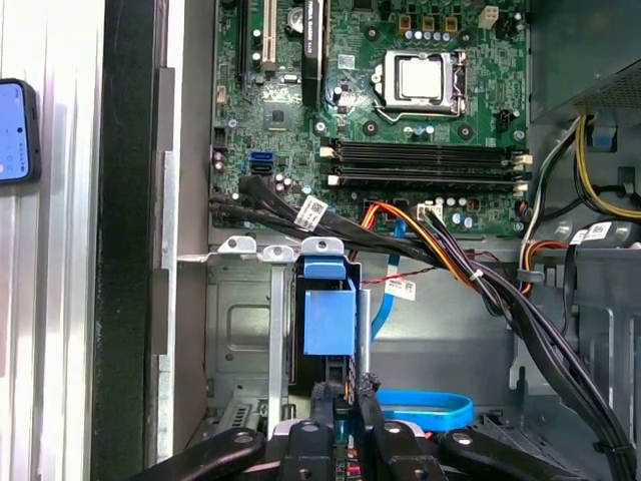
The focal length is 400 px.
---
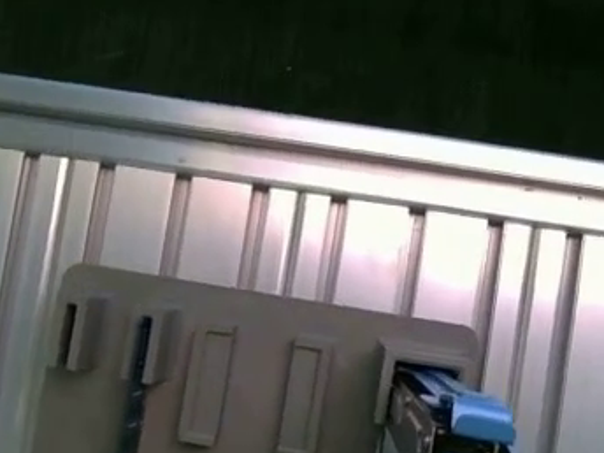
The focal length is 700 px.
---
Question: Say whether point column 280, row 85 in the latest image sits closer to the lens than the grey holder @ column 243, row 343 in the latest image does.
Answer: no

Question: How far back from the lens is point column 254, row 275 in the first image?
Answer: approx. 31.3 cm

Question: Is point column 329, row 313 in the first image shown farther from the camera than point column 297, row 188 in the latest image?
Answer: no

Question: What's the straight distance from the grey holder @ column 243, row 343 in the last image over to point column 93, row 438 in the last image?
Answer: approx. 8.6 cm

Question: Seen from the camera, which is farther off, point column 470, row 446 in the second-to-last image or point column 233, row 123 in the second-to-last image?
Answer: point column 233, row 123 in the second-to-last image

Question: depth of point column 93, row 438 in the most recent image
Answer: approx. 33.8 cm

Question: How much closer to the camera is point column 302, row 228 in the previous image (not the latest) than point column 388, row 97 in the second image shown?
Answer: 90.9 cm

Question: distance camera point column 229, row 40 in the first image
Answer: approx. 30.1 cm

